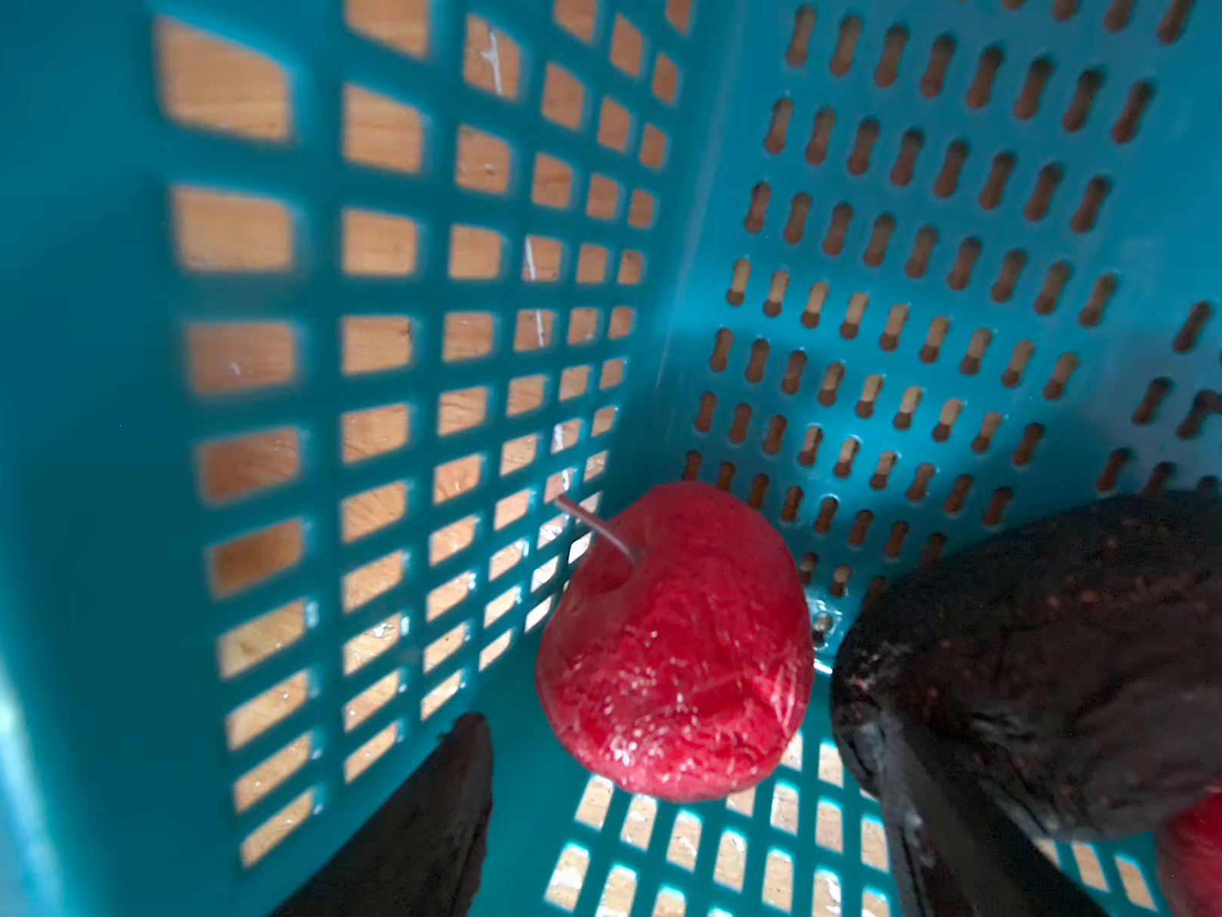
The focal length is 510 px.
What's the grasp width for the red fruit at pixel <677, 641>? Around 2.1 inches.
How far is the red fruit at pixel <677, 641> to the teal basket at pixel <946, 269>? Around 3.6 inches.
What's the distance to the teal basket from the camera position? Around 4.4 inches.
